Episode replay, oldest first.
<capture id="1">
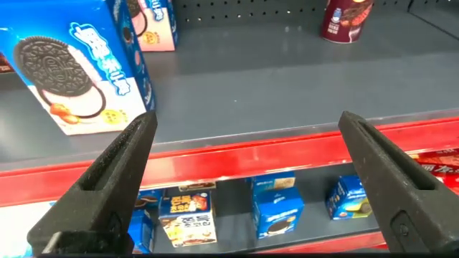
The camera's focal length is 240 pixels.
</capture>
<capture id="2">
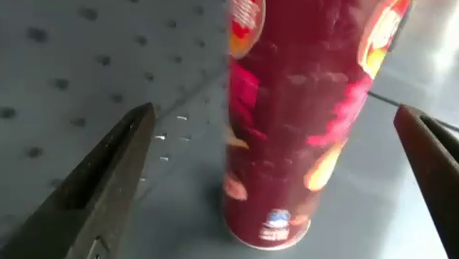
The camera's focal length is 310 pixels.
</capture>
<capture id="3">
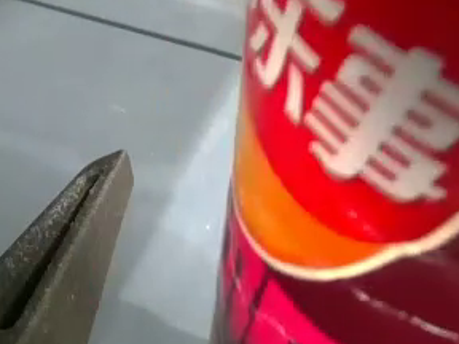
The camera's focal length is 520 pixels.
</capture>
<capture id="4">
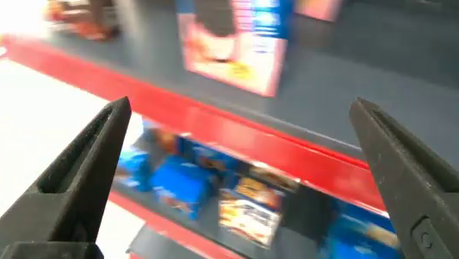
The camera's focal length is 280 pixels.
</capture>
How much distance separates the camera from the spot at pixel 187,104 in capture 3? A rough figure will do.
The spot at pixel 187,104 in capture 3 lies at roughly 12 in from the camera.
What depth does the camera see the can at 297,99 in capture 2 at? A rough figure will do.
The camera is separated from the can at 297,99 in capture 2 by 4 in.
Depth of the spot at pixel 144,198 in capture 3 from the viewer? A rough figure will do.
The spot at pixel 144,198 in capture 3 appears at a camera distance of 9 in.
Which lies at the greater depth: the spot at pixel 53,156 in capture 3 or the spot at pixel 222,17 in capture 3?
Depth comparison of the spot at pixel 53,156 in capture 3 and the spot at pixel 222,17 in capture 3: the farther is the spot at pixel 222,17 in capture 3.
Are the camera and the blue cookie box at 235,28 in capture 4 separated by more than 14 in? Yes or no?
No
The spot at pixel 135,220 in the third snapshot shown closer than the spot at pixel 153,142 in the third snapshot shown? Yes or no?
Yes
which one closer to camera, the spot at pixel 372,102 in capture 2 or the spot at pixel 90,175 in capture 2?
Measured from the camera, the closer of the spot at pixel 372,102 in capture 2 and the spot at pixel 90,175 in capture 2 is the spot at pixel 90,175 in capture 2.
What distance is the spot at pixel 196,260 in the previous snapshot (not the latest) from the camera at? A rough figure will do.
From where the picture was taken, the spot at pixel 196,260 in the previous snapshot (not the latest) is about 8 in away.
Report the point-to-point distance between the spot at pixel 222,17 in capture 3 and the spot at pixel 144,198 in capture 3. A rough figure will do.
A string stretched from the spot at pixel 222,17 in capture 3 to the spot at pixel 144,198 in capture 3 would measure 7 in.
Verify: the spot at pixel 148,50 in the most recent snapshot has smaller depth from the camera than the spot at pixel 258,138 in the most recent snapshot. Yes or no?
No
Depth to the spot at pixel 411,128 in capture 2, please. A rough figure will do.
From the lens, the spot at pixel 411,128 in capture 2 is about 4 in away.
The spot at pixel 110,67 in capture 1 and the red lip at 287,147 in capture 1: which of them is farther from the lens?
Between the spot at pixel 110,67 in capture 1 and the red lip at 287,147 in capture 1, the one lying at greater depth is the red lip at 287,147 in capture 1.
